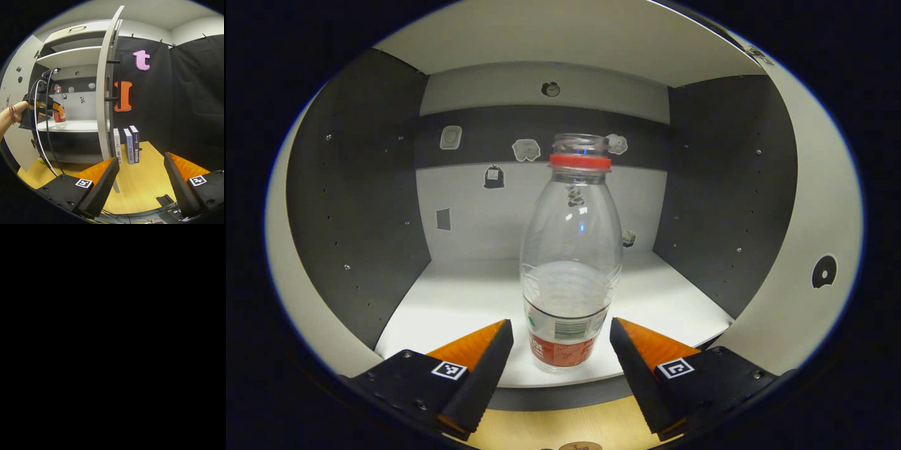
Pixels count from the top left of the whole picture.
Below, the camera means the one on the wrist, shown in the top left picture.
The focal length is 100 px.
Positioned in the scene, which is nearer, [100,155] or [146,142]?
[100,155]

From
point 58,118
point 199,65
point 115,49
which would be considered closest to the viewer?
point 115,49

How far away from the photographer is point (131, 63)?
89.8 cm

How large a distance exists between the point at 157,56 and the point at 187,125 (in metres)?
0.936

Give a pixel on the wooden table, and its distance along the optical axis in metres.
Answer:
(142, 180), 0.439 metres

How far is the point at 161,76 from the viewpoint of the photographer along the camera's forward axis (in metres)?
0.907

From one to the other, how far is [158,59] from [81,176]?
1218mm

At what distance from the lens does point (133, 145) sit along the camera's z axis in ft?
1.964

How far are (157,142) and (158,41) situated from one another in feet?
4.716

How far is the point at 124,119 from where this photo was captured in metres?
0.977

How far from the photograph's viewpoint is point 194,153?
2.146 feet

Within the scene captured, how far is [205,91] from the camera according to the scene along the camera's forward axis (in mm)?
560

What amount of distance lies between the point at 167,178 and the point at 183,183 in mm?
589

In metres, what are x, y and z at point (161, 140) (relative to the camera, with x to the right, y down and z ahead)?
(0.564, 0.377, 1.000)

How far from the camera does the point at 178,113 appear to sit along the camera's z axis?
875 millimetres

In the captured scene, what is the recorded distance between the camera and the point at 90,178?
0.272 ft

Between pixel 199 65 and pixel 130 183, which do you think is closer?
pixel 130 183

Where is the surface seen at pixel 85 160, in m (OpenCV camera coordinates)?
(-0.175, 0.317, 0.510)
